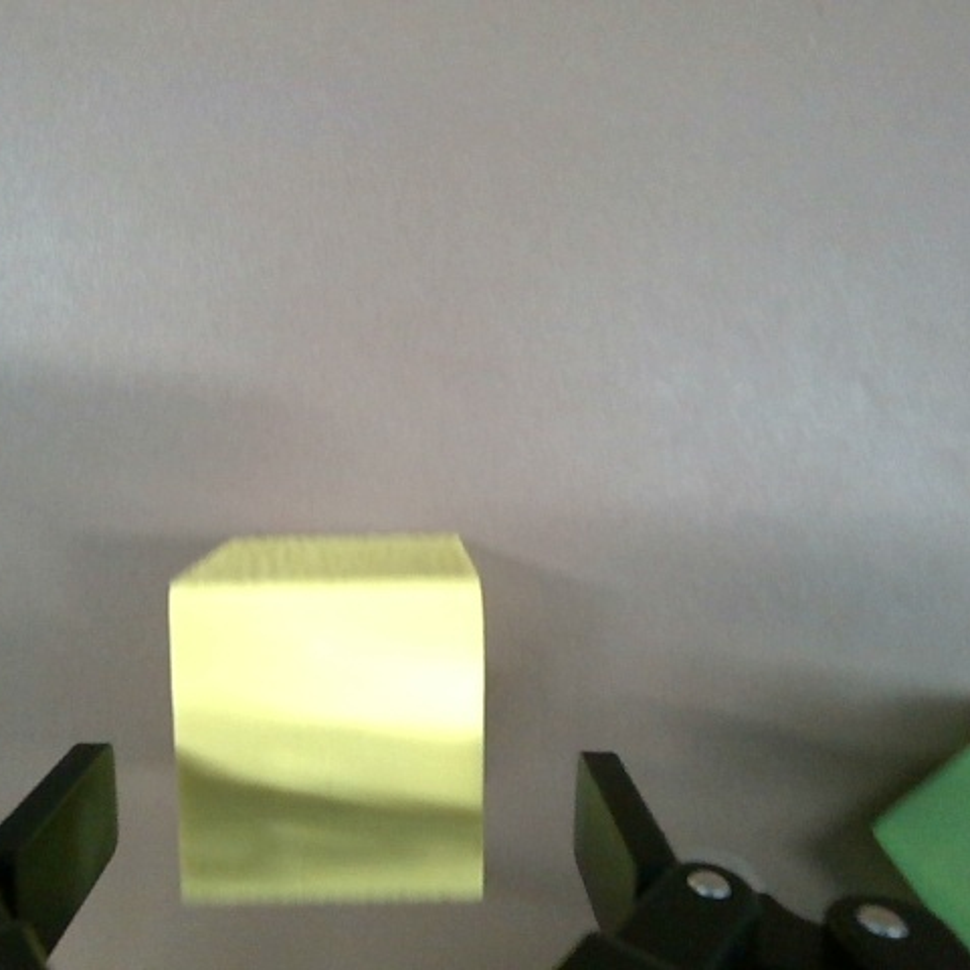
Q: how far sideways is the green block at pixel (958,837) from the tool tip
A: right: 5.9 in
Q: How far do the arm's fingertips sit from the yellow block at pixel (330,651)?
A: roughly 1.6 in
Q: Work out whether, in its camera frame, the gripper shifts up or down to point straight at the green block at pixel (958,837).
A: down
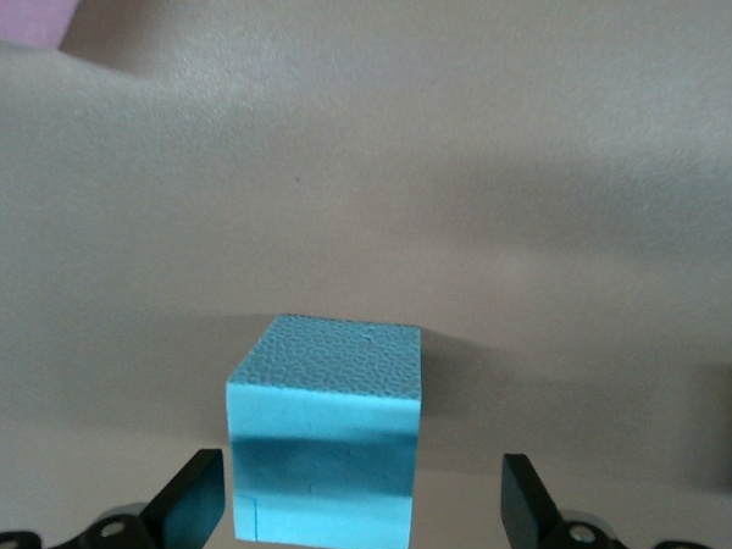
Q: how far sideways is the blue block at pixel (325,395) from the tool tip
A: left: 0.4 in
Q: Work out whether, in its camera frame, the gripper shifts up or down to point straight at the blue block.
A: up
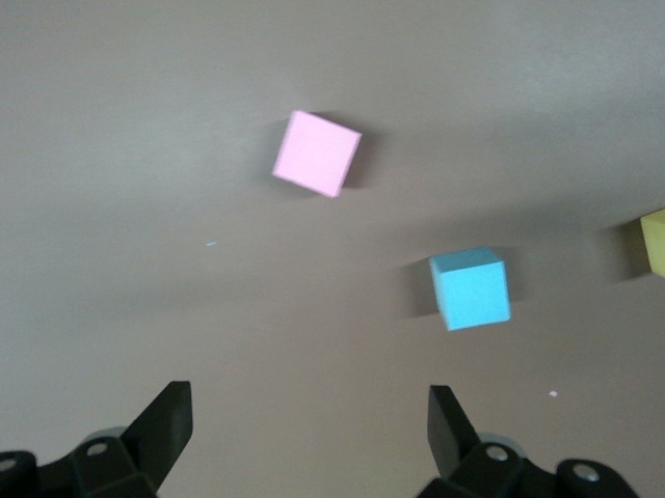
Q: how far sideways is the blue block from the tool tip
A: right: 5.4 in
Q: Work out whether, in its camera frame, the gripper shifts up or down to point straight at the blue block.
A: up
